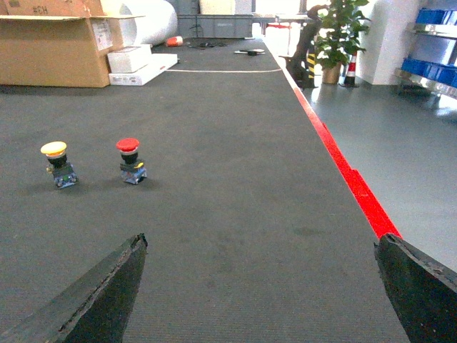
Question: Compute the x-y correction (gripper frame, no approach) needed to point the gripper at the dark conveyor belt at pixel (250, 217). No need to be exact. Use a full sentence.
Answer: The in-plane displacement from the gripper axis to the dark conveyor belt at pixel (250, 217) amounts to 1cm right and 21cm down.

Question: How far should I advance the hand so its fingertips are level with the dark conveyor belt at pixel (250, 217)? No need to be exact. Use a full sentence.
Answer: The axial distance from the jaws to the dark conveyor belt at pixel (250, 217) is 28cm.

